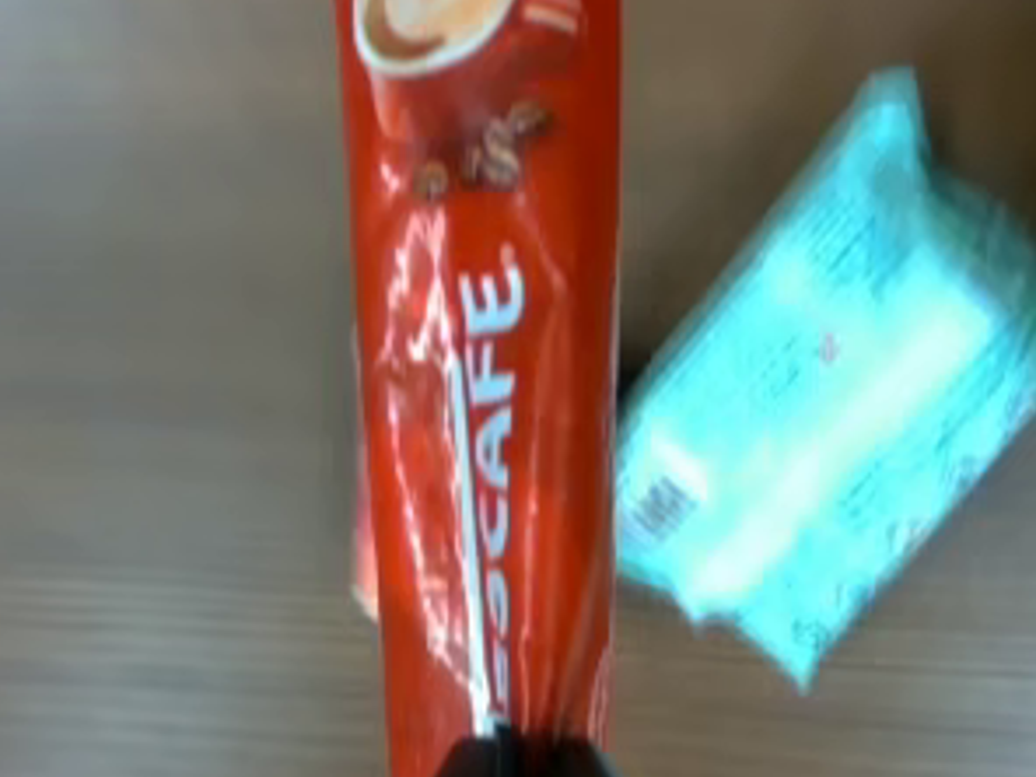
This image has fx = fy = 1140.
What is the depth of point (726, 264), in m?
0.275
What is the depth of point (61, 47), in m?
0.273
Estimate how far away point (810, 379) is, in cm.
25.5
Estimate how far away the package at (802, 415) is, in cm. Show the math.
Physical span ≈ 12.0 cm
Endpoints: (633, 576), (1006, 221)
Apparent span = √((1006 − 633)² + (576 − 221)²) = 515 px
Distance from the camera = focal length × physical span ÷ apparent span = 1140 × 12.0 ÷ 515 = 26.6 cm
